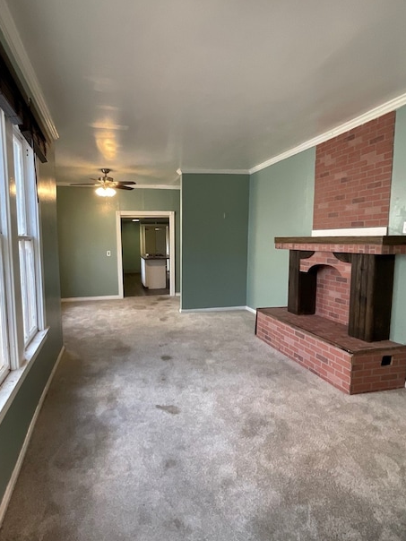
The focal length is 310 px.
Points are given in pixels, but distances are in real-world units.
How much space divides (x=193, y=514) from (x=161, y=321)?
3.66 metres

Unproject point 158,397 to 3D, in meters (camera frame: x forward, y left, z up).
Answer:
(2.64, 0.40, -1.10)

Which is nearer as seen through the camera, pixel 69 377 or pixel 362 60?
pixel 362 60

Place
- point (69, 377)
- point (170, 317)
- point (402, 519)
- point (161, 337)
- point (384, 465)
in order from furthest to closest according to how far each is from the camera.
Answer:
point (170, 317), point (161, 337), point (69, 377), point (384, 465), point (402, 519)

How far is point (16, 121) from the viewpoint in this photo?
1.82 m

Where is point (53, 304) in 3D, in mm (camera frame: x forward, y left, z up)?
(3166, 1618, -361)

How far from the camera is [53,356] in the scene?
3.00 m

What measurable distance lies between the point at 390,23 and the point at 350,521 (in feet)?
8.64

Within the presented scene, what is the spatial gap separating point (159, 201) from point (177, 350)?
13.3ft

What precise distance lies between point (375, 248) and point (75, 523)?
2809 mm

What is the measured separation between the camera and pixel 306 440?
213cm

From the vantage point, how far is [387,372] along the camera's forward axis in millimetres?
2856

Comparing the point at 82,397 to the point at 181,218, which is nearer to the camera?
the point at 82,397

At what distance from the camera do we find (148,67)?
2142 millimetres

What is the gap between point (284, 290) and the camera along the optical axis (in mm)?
4683

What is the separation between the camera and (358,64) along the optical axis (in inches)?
87.1

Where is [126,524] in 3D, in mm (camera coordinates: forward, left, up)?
(1427, 368, -1207)

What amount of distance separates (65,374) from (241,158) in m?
3.88

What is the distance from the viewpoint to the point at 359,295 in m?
3.03

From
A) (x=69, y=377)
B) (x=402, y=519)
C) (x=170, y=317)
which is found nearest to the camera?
(x=402, y=519)

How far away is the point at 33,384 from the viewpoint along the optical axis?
85.1 inches

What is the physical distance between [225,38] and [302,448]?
8.58 ft

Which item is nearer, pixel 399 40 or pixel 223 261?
pixel 399 40
